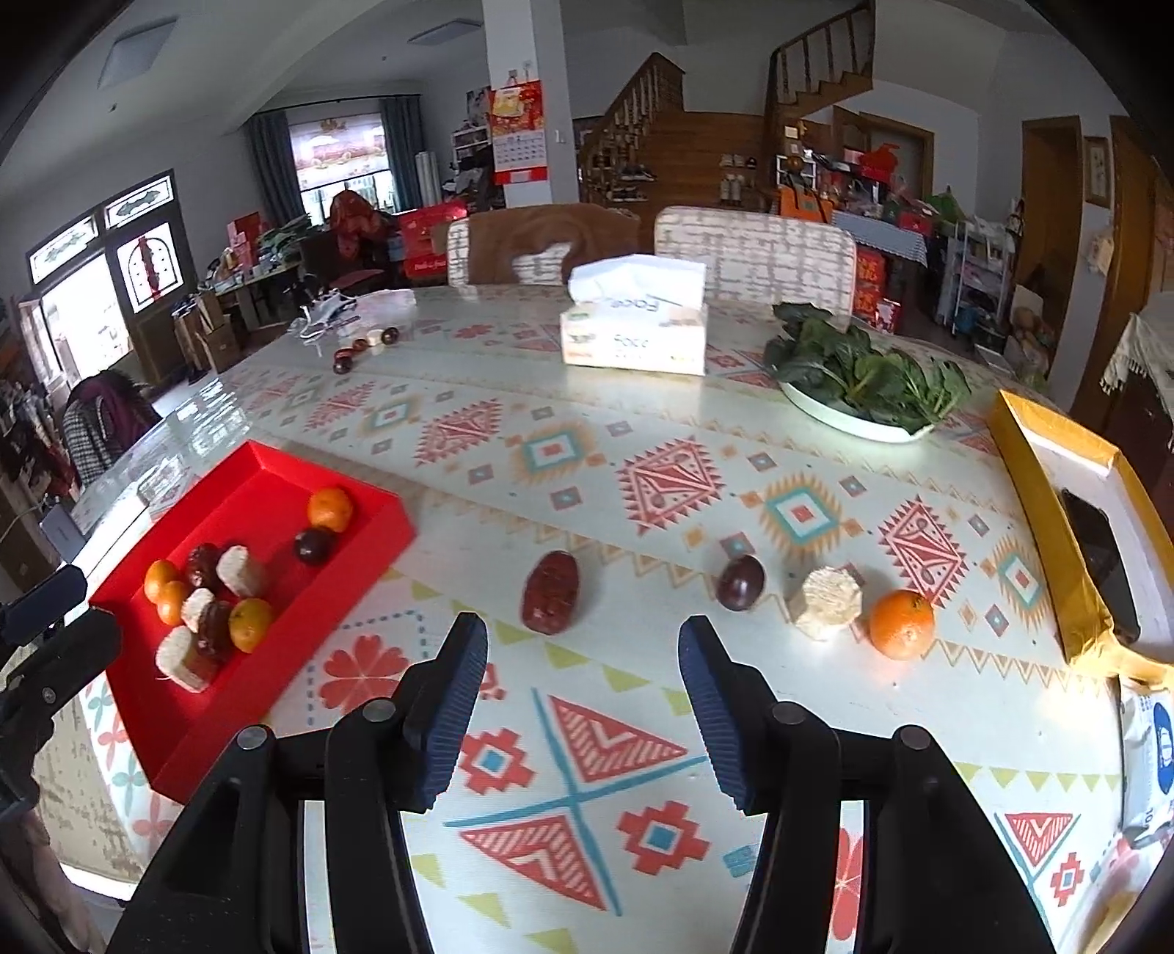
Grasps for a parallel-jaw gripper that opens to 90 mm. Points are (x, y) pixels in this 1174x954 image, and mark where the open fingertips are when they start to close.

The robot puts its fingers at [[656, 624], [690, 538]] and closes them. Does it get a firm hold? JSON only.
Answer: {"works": false, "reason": "misses"}

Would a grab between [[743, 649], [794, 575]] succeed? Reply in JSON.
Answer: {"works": false, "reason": "slips"}

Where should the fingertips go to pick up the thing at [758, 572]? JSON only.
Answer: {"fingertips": [[709, 571], [768, 618]]}

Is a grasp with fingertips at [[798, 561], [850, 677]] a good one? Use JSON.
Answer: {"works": true}

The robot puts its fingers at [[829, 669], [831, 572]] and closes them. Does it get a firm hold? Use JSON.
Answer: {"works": true}

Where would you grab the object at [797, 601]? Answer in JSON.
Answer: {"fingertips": [[798, 562], [852, 675]]}

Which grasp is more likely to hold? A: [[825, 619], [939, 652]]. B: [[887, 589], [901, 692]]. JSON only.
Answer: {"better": "B", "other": "blocked"}

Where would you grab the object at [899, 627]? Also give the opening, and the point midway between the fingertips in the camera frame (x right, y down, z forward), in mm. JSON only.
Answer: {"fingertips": [[853, 583], [933, 691]], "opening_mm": 77, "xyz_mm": [162, 66, 184]}

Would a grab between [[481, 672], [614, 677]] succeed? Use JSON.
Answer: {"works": false, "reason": "misses"}

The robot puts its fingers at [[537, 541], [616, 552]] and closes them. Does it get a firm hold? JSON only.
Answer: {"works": false, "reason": "misses"}

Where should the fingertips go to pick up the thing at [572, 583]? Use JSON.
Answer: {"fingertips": [[513, 594], [599, 611]]}

